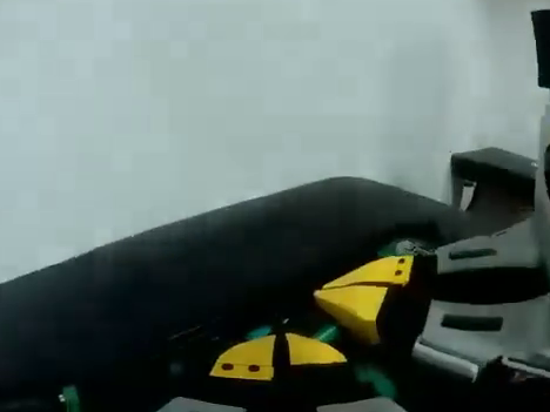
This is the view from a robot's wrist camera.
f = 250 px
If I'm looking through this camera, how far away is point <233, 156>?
around 416 mm

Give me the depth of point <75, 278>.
around 206 mm

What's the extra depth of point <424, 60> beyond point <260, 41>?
around 253 mm

